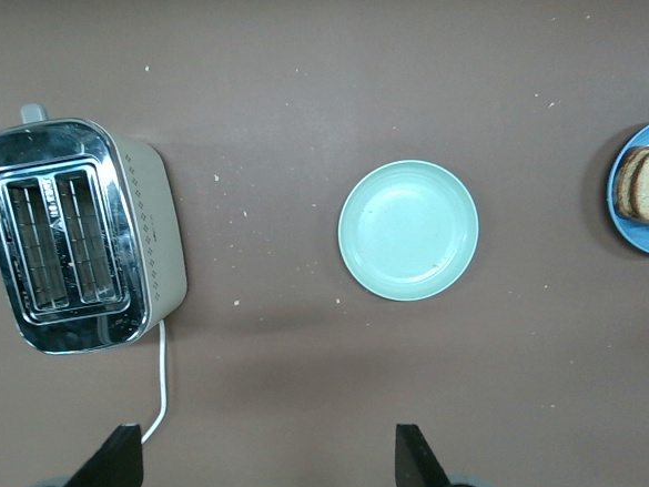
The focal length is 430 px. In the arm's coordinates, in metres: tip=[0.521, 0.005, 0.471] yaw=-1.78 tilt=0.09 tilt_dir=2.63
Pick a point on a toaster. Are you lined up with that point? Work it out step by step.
Toaster: at (78, 200)
Spot straight below the gripper: (299, 258)
Gap right in the picture ≈ -0.235 m
Gap up in the picture ≈ 0.090 m
Picture right, in the arm's axes = (cos(yaw), sin(yaw)) = (cos(-1.78), sin(-1.78)) = (-0.208, -0.978)
Picture up, in the arm's axes = (-sin(yaw), cos(yaw)) = (0.978, -0.208)
Move = gap right × picture right + gap up × picture up = -0.235 × (-0.208, -0.978) + 0.090 × (0.978, -0.208) = (0.137, 0.211) m
Target = tip + move = (0.521, 0.005) + (0.137, 0.211) = (0.658, 0.216) m
Length of the move = √(0.137² + 0.211²) = 0.252 m
Lined up (within 0.02 m)? 0.252 ≥ 0.02, so no
